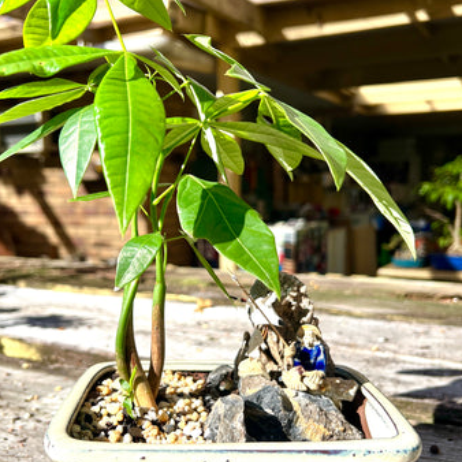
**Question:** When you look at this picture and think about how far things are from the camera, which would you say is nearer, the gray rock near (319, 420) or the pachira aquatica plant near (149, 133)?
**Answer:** the pachira aquatica plant

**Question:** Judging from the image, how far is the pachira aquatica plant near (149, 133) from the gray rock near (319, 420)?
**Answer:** approximately 198 mm

